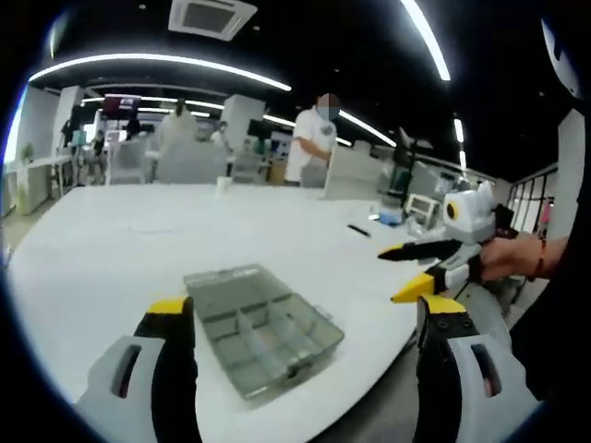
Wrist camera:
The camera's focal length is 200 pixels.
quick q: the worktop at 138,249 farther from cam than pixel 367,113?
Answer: No
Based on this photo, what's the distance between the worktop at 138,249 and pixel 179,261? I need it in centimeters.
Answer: Looks like 12.5 cm.
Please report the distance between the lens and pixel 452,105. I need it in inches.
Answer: It's roughly 100.6 in from the lens.
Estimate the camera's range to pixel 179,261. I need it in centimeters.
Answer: It's about 36.6 cm away.
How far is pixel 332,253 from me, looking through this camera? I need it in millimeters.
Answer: About 579 mm.
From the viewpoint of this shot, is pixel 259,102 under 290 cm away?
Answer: No
